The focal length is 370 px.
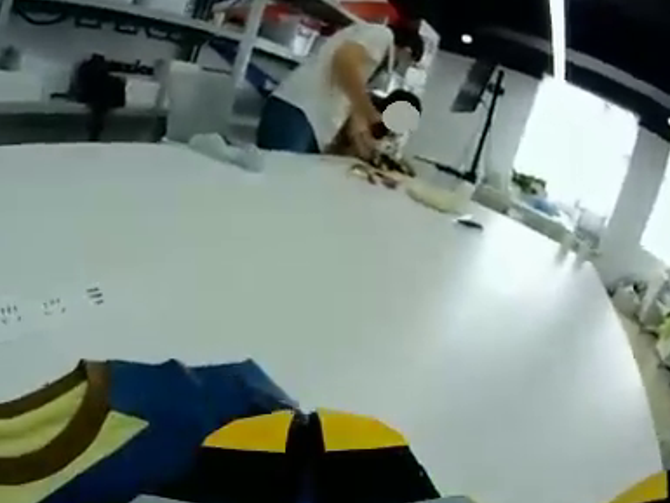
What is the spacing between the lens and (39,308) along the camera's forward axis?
22.7 cm

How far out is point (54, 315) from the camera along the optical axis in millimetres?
229

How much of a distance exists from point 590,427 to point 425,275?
33.9 centimetres

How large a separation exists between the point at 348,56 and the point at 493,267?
0.959 m

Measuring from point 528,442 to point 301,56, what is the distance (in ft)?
8.991

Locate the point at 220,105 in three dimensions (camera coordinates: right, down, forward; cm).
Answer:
(-67.9, -87.9, 201.8)

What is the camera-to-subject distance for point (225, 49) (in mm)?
2550

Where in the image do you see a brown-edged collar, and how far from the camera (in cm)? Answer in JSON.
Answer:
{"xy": [21, 430], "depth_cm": 13.3}

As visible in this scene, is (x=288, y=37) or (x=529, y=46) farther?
(x=529, y=46)

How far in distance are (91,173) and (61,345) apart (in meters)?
0.435

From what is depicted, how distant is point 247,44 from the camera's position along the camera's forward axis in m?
2.001

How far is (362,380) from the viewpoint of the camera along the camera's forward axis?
0.299m

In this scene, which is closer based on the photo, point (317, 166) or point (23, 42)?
point (317, 166)

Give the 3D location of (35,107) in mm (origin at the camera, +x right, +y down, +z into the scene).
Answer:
(-1354, -664, 1175)

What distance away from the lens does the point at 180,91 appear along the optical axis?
1.830m

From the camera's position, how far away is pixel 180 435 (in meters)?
0.187

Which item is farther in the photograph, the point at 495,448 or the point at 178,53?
the point at 178,53

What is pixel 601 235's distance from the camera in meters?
4.474
